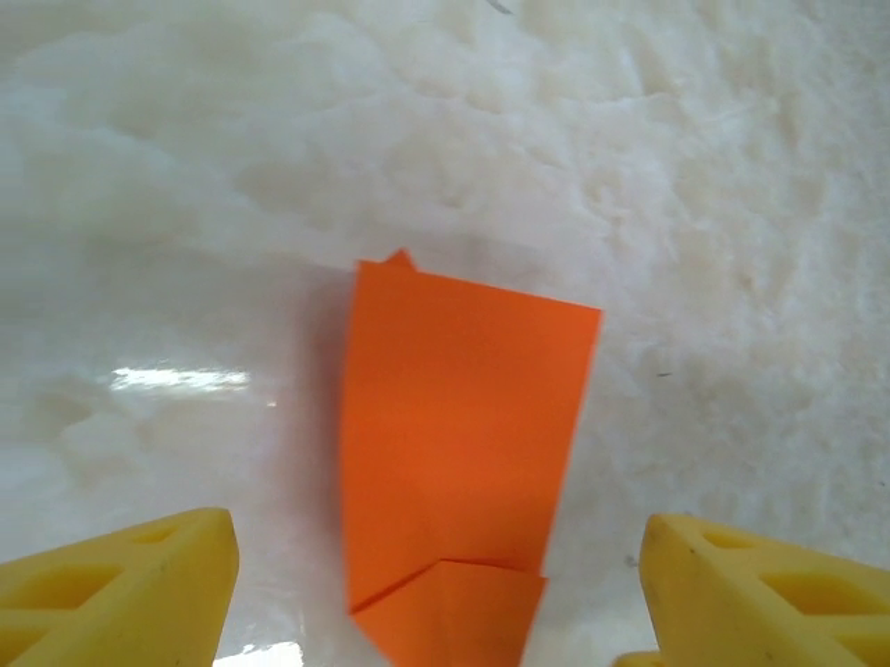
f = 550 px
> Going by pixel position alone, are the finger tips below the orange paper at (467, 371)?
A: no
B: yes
B
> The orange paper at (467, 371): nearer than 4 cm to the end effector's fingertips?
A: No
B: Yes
A
